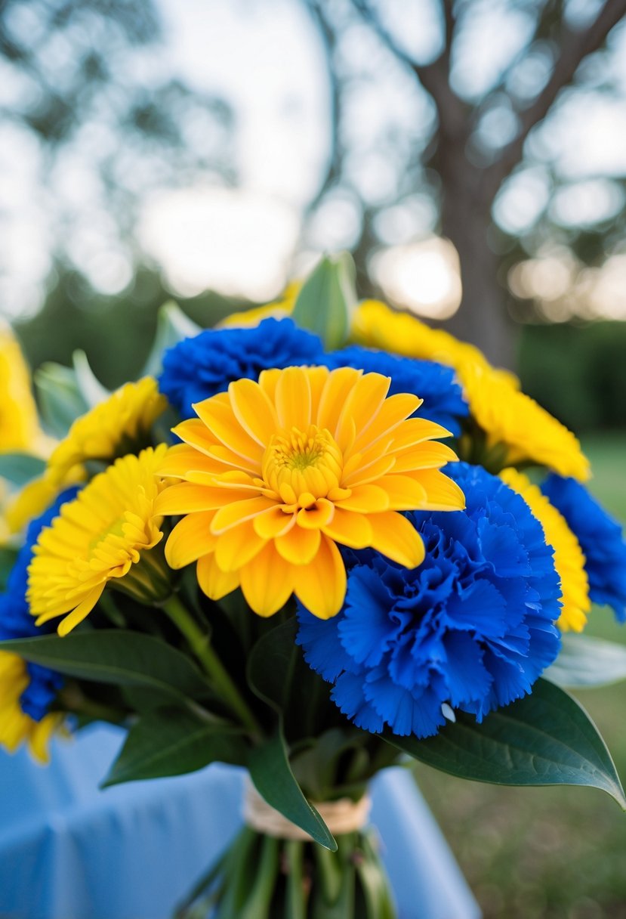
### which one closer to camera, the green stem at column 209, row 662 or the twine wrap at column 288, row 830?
green stem

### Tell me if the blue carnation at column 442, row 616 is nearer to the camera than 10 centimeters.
no

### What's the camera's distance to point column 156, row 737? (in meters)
0.310

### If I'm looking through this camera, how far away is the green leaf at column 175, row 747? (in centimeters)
31.1

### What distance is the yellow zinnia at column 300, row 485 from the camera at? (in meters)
0.256

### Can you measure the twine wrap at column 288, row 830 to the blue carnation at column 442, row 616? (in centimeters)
14.7

